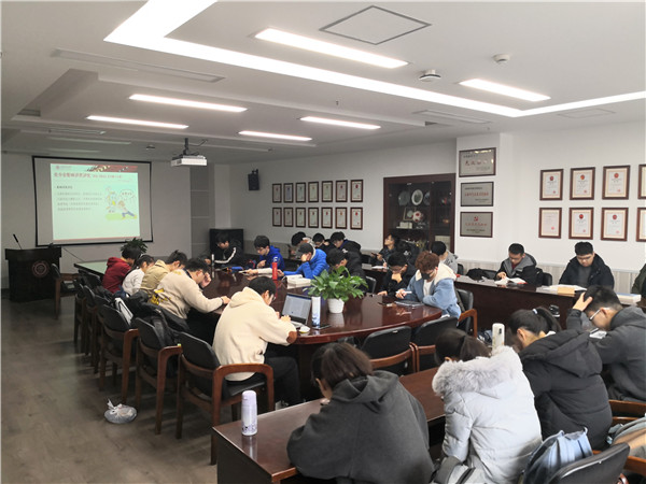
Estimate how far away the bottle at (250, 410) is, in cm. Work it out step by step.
Edge pixels: (249, 389), (249, 436)
Actual size ≈ 19.2 cm
Size in the image = 436 - 389 = 47 px
Focal length ≈ 500 px
Depth = focal length × actual size / size in the image = 500 × 19.2 / 47 = 204.3 cm
